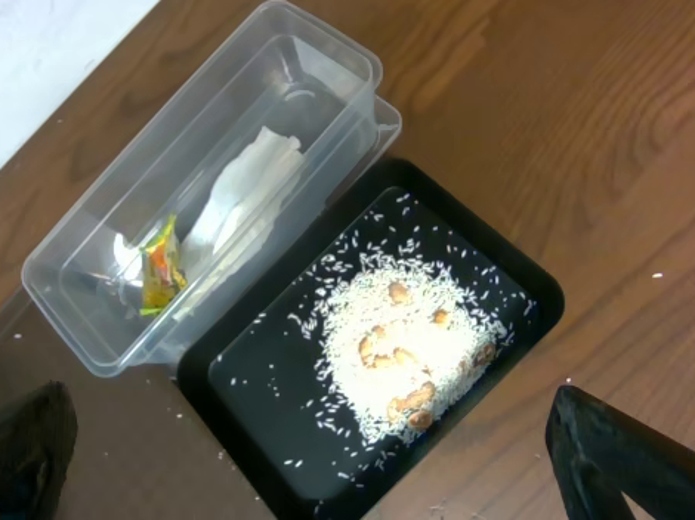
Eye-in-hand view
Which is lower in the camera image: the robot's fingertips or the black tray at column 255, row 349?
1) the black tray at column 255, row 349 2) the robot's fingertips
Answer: 2)
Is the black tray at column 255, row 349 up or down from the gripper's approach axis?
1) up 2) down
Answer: 2)
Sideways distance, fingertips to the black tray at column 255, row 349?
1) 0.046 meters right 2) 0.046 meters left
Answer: 2)
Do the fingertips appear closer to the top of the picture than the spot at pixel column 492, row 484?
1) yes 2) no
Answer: 1)
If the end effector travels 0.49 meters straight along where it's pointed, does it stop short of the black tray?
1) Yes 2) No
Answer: 2)
